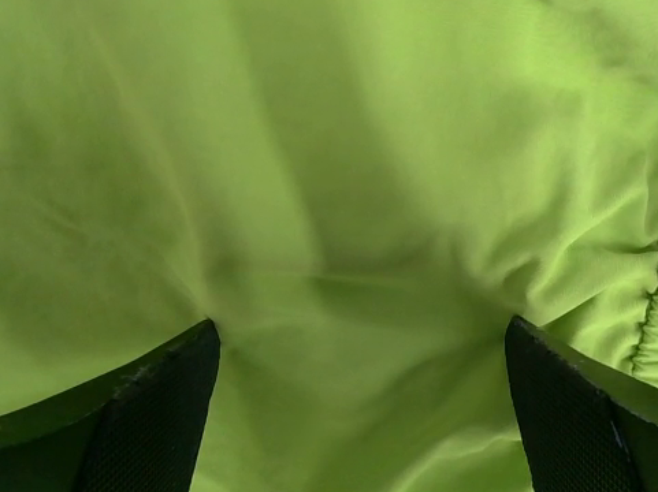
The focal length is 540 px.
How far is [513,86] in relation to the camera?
129 mm

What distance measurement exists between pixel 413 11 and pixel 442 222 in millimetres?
52

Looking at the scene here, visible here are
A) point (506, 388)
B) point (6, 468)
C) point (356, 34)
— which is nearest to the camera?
point (6, 468)

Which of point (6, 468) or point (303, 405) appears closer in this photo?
point (6, 468)

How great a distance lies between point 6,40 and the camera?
121 millimetres

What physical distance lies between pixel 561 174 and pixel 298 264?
2.85 inches

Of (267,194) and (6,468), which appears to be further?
(267,194)

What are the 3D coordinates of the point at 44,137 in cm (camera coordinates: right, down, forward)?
(-6.6, -2.5, 12.9)

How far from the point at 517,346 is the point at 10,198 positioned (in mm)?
128

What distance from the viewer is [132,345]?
0.463ft

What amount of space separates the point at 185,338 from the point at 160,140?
0.156ft

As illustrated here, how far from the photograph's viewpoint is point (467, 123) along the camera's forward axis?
0.132 meters

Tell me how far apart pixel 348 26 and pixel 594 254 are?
89mm

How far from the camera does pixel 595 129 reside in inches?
5.25

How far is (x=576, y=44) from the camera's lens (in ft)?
0.414

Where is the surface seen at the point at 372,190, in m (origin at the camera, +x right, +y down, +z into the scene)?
(0.011, -0.014, 0.138)

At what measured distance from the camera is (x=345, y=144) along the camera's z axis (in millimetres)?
133

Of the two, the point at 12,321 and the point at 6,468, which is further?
the point at 12,321

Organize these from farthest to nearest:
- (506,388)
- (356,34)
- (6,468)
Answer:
(506,388) > (356,34) > (6,468)

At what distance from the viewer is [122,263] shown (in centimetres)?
13.8

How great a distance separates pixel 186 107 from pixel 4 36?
3.9 centimetres

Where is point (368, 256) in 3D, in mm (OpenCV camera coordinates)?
(11, 3, 145)

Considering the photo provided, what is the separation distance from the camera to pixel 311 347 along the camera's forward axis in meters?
0.149
